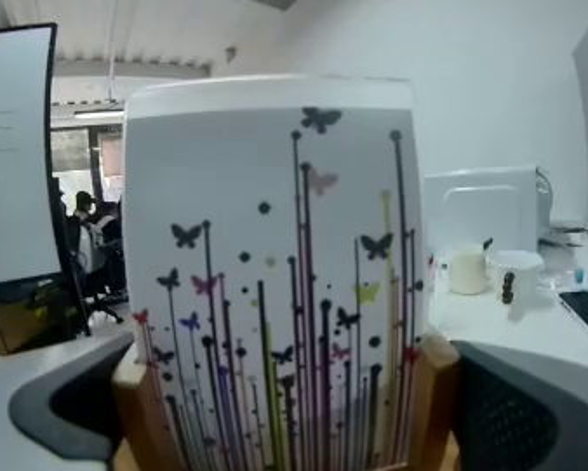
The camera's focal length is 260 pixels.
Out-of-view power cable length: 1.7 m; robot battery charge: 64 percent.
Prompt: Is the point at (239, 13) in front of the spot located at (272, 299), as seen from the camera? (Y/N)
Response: N.

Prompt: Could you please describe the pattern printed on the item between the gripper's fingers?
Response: It has colourful butterflies, dots and tall vertical stripes on a pale background.

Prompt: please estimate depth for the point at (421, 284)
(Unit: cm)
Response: Somewhere near 9.0 centimeters.

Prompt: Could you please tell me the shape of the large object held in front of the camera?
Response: It looks roughly rectangular, with gently rounded top corners.

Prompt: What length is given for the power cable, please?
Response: 1.7 m

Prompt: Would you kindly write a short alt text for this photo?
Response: A gripper holds a decorated pale object above a white table, with a bright room behind it.

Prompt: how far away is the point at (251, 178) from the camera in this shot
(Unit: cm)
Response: 7.9 centimeters or so.

